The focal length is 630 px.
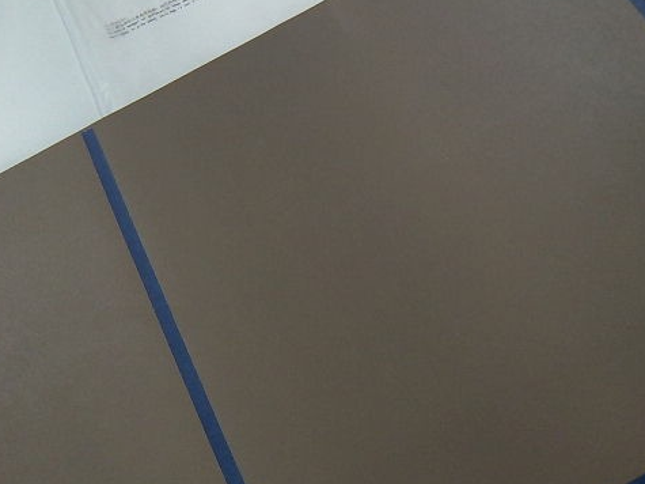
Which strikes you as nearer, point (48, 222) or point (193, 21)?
point (48, 222)

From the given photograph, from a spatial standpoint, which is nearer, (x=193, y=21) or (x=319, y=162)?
(x=319, y=162)

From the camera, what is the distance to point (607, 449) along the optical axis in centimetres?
35.8

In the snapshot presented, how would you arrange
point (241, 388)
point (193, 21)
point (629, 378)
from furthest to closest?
point (193, 21) → point (241, 388) → point (629, 378)

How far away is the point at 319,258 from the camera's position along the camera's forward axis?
42.9 centimetres

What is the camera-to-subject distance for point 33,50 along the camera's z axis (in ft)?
2.026

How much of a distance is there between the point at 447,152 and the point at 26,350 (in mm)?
323

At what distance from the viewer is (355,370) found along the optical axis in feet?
1.314

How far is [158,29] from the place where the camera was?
60.1 cm

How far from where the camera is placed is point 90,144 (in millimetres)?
493

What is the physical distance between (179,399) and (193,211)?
132 mm

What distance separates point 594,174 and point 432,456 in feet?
0.695

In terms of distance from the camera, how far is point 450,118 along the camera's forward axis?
446mm

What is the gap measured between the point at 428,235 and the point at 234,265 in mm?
135

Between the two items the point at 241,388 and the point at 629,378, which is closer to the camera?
the point at 629,378

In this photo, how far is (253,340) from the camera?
41.9cm

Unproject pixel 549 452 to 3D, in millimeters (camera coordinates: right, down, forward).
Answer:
(134, 124, 364)

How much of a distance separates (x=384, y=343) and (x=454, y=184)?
11.9 centimetres

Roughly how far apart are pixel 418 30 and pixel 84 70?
317 millimetres

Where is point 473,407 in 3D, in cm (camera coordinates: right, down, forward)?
(9.2, 10.1, 38.0)

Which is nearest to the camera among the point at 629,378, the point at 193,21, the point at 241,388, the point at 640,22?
the point at 629,378

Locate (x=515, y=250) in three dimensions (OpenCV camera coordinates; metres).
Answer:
(0.126, 0.006, 0.407)

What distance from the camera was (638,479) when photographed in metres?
0.350
